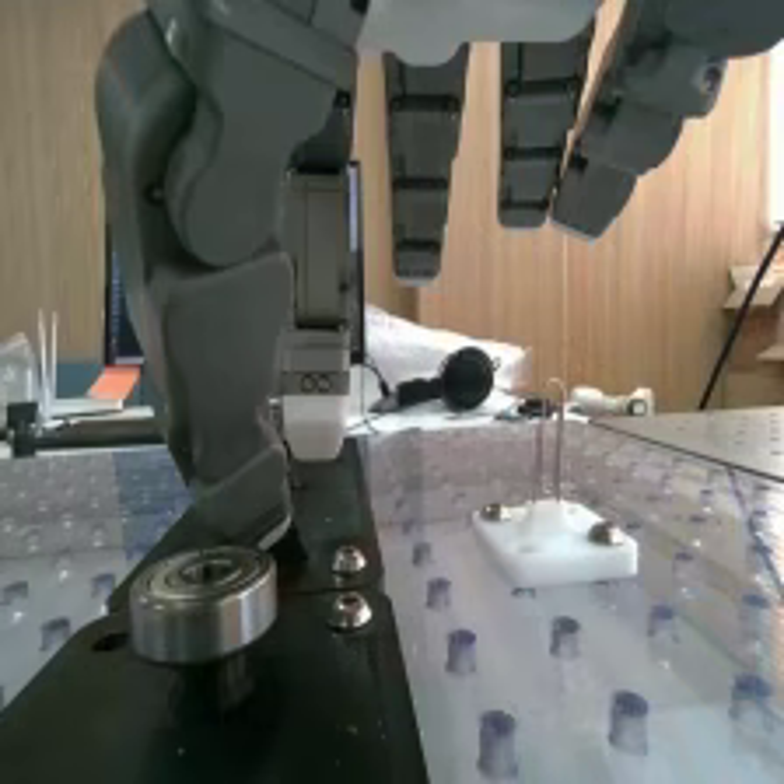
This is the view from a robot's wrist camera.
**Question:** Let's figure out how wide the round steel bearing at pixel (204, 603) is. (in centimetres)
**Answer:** 2.3cm

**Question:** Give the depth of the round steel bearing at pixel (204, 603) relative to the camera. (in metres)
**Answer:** 0.075m

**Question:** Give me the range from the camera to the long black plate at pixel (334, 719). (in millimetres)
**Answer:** 75mm

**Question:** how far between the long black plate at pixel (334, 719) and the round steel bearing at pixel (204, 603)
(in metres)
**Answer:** 0.025m

